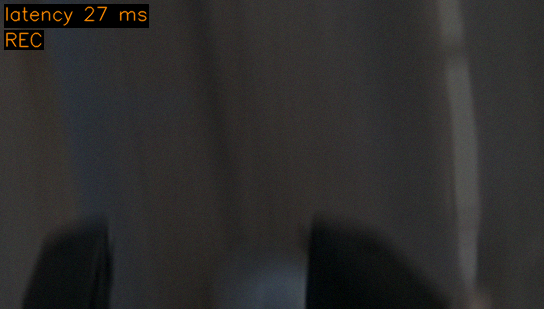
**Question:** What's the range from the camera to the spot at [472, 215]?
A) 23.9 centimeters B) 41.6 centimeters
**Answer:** A

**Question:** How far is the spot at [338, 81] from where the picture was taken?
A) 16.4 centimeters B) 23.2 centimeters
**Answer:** B

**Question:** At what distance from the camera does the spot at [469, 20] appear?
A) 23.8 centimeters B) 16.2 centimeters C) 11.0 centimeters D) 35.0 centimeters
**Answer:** A

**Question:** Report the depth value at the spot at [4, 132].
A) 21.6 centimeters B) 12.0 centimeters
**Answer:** A

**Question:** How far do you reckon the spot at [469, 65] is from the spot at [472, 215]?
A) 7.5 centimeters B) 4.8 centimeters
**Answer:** B

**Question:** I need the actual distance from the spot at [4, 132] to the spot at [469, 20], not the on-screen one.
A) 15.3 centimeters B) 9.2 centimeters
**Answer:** A

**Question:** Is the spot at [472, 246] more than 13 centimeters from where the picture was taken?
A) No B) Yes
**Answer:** B

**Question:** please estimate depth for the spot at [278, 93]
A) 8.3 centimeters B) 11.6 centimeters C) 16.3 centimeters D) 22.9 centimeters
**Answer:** D

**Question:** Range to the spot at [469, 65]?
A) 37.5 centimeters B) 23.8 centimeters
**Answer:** B

